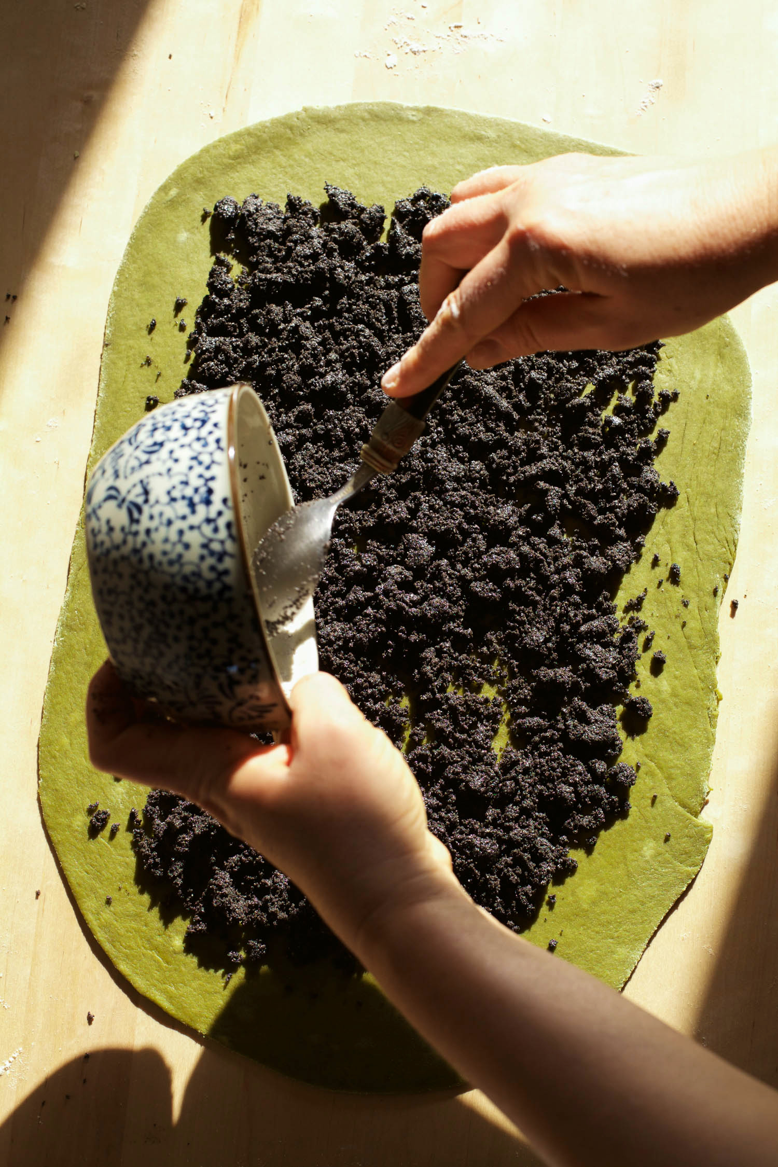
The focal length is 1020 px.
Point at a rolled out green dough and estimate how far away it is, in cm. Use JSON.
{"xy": [691, 643], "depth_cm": 46.0}
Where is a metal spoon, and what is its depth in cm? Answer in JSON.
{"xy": [313, 519], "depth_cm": 36.9}
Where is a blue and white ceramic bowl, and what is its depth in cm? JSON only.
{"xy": [195, 560], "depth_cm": 28.2}
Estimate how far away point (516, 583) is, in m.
0.446
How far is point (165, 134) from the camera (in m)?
0.494
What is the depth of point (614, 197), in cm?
32.9
